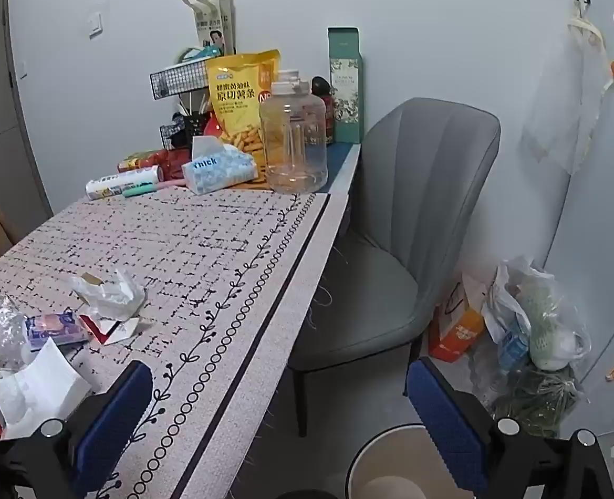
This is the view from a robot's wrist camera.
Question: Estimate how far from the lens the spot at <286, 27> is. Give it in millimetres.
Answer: 826 mm

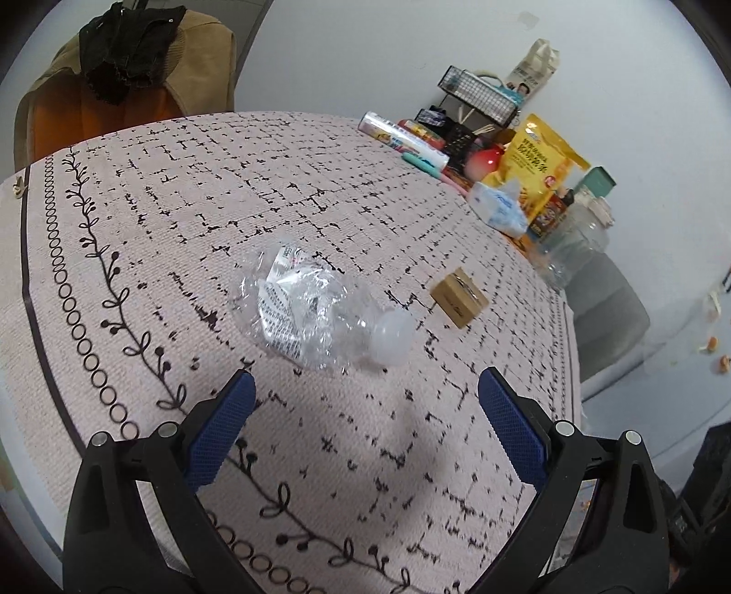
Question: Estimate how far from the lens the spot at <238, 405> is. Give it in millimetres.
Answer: 93 mm

